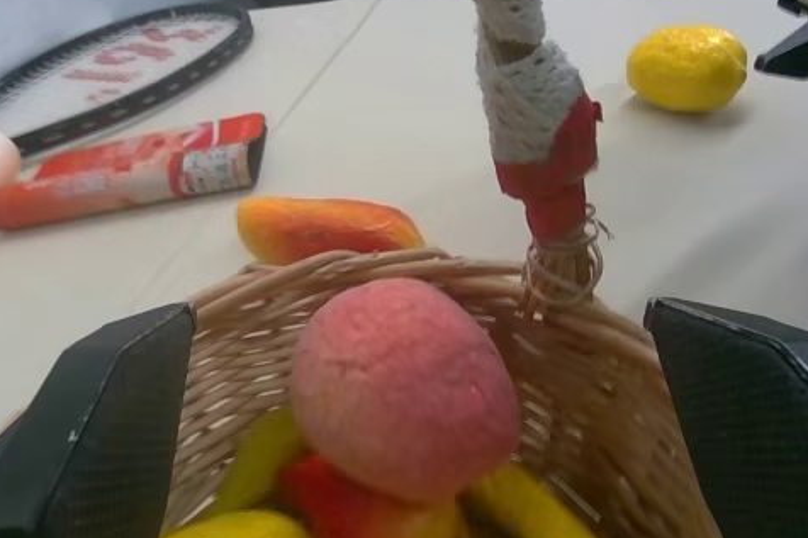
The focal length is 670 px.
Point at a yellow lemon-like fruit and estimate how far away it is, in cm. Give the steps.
Pixel: (686, 68)
Opposite edges: (687, 26), (687, 112)
Size in pixels = 112 − 26 = 86 px
Physical size ≈ 5.0 cm
Distance from the camera = focal length × physical size ÷ size in pixels = 670 × 5.0 ÷ 86 = 39.0 cm
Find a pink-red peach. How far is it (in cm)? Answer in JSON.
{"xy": [401, 387], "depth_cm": 15.9}
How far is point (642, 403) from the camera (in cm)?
15.9
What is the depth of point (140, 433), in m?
0.077
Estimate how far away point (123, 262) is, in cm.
40.7
